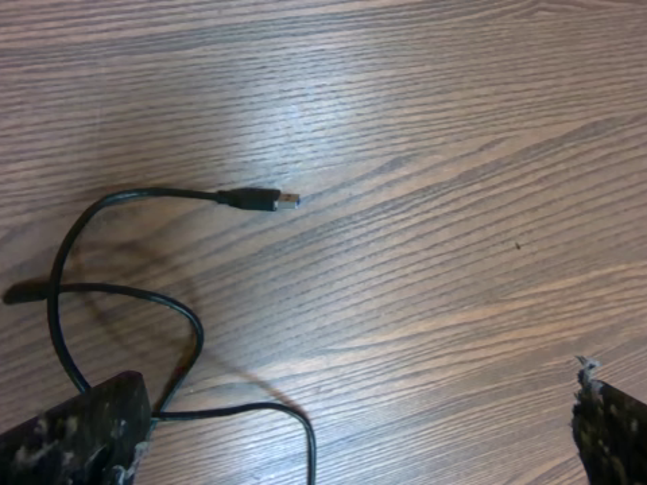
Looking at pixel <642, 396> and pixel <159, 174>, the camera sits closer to pixel <159, 174>.
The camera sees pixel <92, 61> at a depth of 25.0 cm.
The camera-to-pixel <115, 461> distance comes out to 8.9 cm.
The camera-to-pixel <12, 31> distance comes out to 24.2 cm.
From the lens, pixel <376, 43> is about 27.6 cm away.
